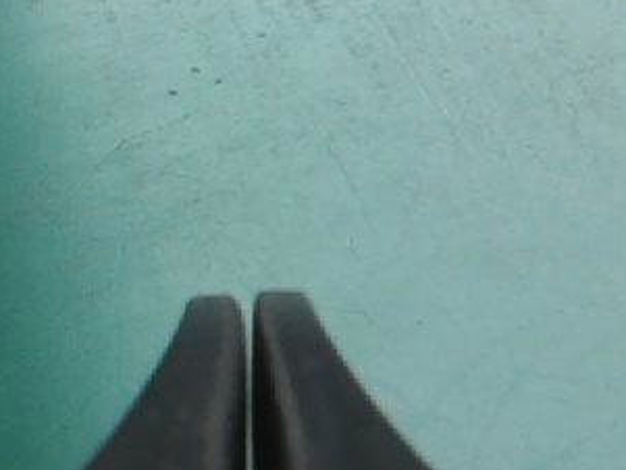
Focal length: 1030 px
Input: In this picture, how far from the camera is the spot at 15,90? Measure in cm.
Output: 36.6cm
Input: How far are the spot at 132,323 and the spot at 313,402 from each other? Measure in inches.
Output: 8.8in
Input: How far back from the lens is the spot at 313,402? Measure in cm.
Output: 9.3cm
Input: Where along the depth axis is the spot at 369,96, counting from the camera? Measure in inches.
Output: 14.3in
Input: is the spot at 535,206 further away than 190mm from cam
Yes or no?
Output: yes
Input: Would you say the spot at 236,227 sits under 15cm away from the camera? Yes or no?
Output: no
